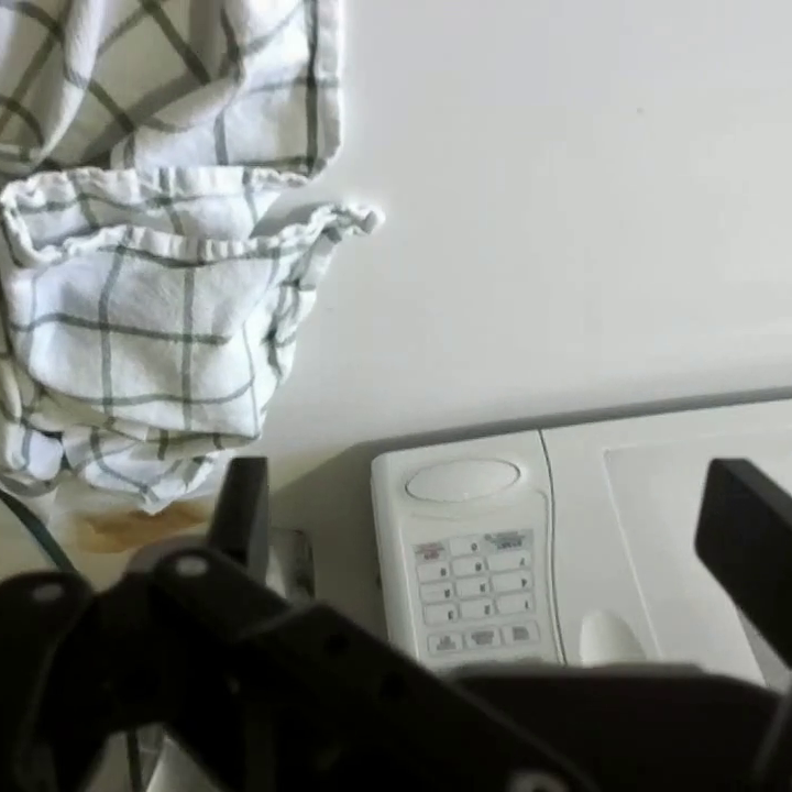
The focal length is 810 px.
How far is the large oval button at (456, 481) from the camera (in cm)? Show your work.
True span ≈ 6.6 cm
Endpoints: (405, 490), (520, 470)
Apparent span = √((520 − 405)² + (490 − 470)²) = 117 px
Distance = focal length × true span / apparent span = 810 × 6.6 / 117 = 45.7 cm
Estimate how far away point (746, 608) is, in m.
0.145
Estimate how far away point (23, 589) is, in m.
0.106
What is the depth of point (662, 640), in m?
0.394
